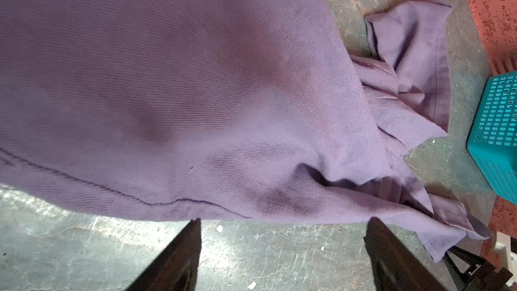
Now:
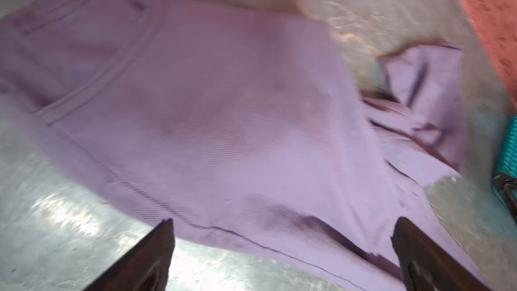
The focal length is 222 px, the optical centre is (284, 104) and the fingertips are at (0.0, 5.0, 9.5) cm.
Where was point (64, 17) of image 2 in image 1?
out of view
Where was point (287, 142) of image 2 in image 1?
[260, 100]
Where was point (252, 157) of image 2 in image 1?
[216, 121]
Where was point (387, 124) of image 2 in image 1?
[374, 82]
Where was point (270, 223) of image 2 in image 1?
[250, 189]
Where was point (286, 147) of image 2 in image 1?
[259, 106]
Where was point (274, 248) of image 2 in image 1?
[257, 217]
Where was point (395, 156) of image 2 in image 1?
[382, 117]
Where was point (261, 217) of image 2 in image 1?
[238, 183]
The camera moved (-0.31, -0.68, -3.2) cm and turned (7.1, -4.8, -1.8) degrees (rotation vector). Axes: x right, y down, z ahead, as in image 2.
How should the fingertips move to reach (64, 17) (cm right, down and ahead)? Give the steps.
Same point in image 1: out of view, so can't triangulate
Estimated depth ≈ 17.0 cm
Right of the camera ≈ -16.9 cm
Down from the camera ≈ -6.2 cm
From the fingertips = (right, down, depth) − fingertips = (-16.9, -6.2, 17.0) − (0.0, 5.0, 9.5) = (-16.9, -11.2, 7.5) cm
Between the fingers? no
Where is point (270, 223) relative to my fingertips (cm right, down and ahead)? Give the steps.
Same point in image 1: (250, 189)
Lens distortion: small, but non-square pixels can throw off triangulation
Estimated depth ≈ 23.2 cm
Right of the camera ≈ -1.4 cm
Down from the camera ≈ 11.7 cm
From the fingertips = (right, down, depth) − fingertips = (-1.4, 11.7, 23.2) − (0.0, 5.0, 9.5) = (-1.4, 6.7, 13.7) cm
Between the fingers? no
